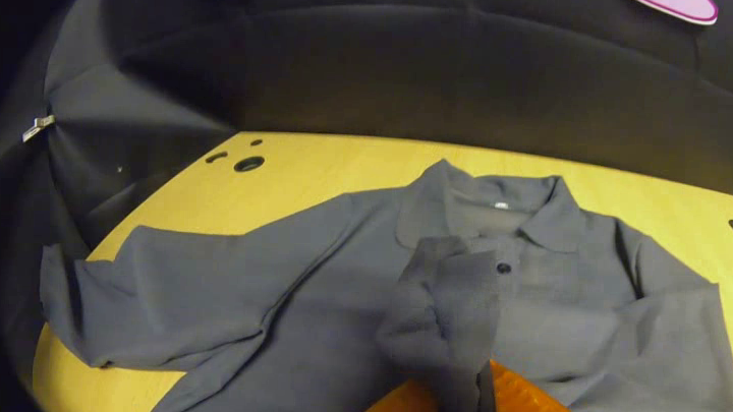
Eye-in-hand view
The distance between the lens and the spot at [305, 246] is 323mm.
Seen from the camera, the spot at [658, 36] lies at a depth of 232mm.
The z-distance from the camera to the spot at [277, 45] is 429mm.
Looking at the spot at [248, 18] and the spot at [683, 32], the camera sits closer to the spot at [683, 32].
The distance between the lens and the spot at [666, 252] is 243mm.
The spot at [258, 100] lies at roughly 539mm from the camera.
